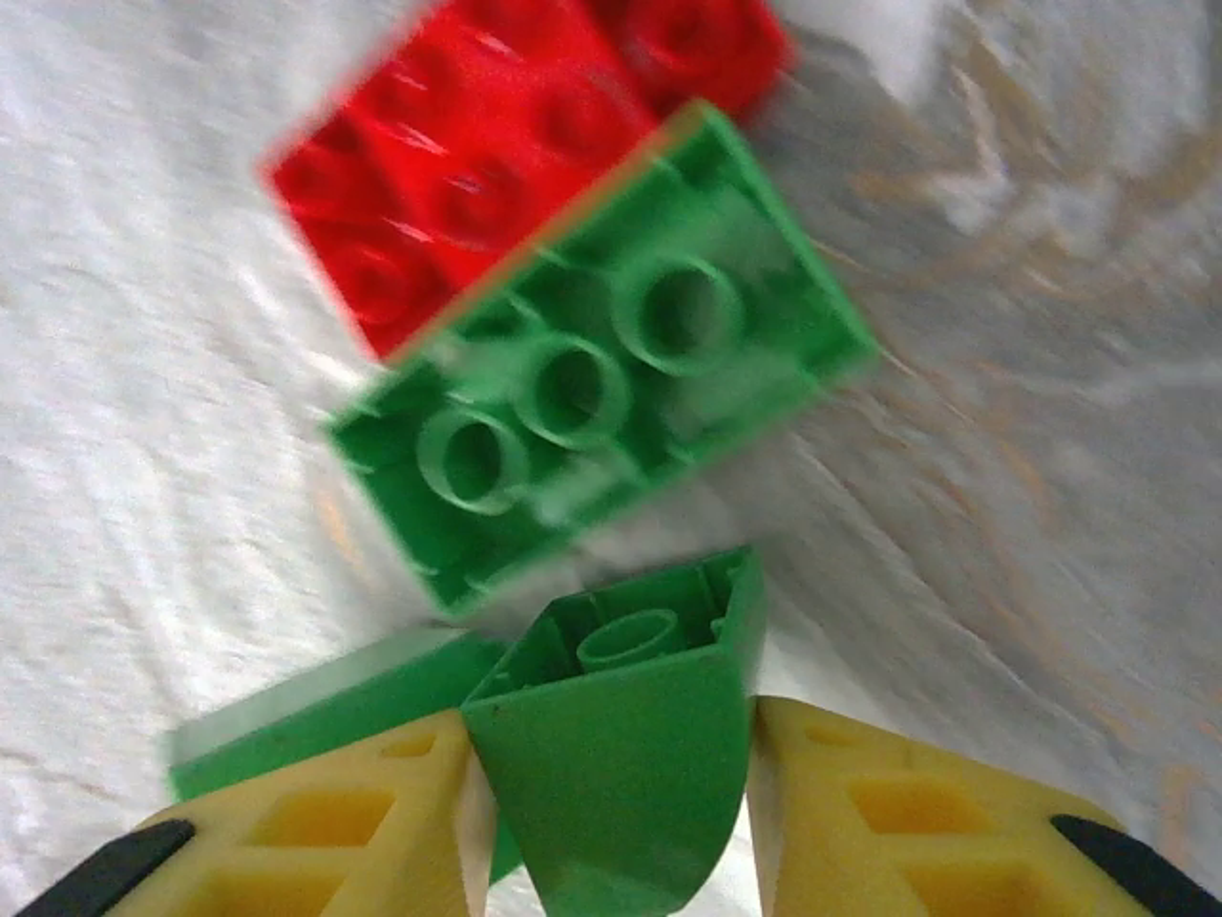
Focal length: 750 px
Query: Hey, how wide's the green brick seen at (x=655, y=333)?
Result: 3.1 centimeters.
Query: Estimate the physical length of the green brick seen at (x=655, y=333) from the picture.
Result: 6.4 centimeters.
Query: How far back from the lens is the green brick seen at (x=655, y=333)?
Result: 8.8 centimeters.
